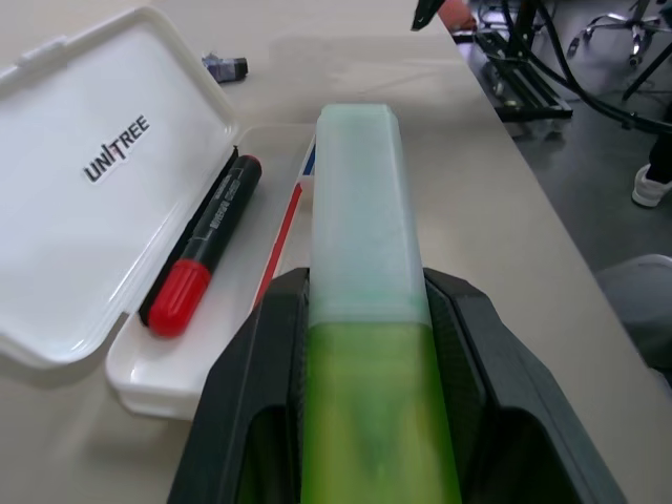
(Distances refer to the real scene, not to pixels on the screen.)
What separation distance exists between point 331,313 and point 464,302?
0.086 ft

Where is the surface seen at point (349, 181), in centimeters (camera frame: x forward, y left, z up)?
(11.0, -0.4, 1.9)

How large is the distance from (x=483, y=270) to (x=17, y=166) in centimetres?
20.0

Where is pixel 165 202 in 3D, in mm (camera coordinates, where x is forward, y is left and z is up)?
(200, 82, 25)

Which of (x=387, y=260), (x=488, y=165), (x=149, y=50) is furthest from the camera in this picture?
(x=488, y=165)

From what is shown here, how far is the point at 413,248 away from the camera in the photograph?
9.6 cm

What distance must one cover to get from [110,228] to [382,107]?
4.75 inches

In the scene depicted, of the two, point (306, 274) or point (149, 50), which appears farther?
point (149, 50)

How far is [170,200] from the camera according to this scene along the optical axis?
20.3cm

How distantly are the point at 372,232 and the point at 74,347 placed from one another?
123mm

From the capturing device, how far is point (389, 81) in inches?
14.49

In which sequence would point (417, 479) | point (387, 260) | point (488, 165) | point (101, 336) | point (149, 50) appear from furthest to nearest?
1. point (488, 165)
2. point (149, 50)
3. point (101, 336)
4. point (387, 260)
5. point (417, 479)

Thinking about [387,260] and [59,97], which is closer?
[387,260]

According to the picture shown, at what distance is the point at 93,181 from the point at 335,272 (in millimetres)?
132

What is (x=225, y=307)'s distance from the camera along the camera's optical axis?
188 mm

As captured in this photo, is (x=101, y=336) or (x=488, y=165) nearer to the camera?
(x=101, y=336)

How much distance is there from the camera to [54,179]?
0.512ft

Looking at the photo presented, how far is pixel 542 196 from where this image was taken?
24.2cm

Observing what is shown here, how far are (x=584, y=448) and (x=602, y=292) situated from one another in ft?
0.544

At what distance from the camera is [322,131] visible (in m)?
0.126

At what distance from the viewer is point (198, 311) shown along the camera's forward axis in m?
0.187

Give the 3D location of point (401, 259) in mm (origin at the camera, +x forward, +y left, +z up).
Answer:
(92, -15, -1)

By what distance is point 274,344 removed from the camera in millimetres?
69
